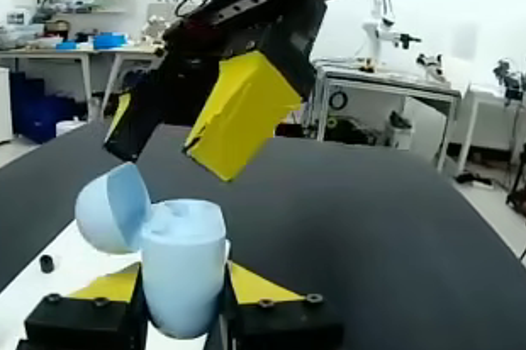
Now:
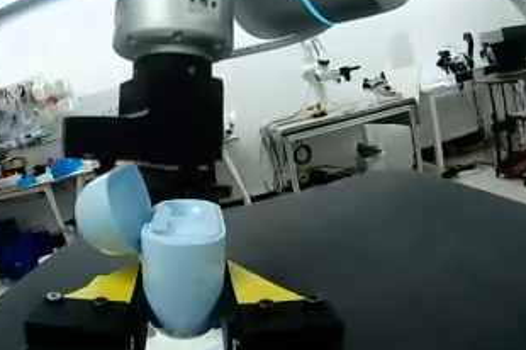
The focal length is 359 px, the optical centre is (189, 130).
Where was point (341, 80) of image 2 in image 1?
[399, 46]
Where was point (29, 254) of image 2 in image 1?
[50, 115]
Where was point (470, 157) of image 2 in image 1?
[490, 171]
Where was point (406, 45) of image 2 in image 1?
[472, 38]
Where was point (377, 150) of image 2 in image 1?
[408, 125]
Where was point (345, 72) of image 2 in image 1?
[405, 39]
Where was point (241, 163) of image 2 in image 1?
hidden
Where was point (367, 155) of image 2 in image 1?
[397, 125]
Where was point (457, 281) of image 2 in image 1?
[424, 293]
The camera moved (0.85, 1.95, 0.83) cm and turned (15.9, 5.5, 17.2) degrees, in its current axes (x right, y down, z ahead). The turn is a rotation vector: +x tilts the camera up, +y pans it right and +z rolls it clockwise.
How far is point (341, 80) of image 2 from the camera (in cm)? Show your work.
Match in image 1: (399, 46)
Lens distortion: too large to triangulate
Depth by eye ≈ 254.5 cm
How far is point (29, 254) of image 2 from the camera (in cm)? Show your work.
Match in image 1: (50, 115)
Lens distortion: too large to triangulate
Depth by eye ≈ 257.0 cm
